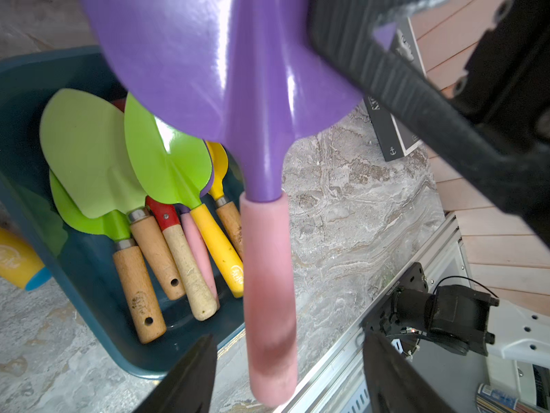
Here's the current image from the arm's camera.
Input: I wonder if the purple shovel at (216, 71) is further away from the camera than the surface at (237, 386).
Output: no
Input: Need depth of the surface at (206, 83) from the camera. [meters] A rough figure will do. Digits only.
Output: 0.06
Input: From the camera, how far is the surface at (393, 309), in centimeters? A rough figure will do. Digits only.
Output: 40
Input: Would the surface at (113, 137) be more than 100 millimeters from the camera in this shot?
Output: yes
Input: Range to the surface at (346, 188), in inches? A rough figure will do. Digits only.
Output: 15
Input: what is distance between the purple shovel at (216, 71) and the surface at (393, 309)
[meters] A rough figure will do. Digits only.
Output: 0.46
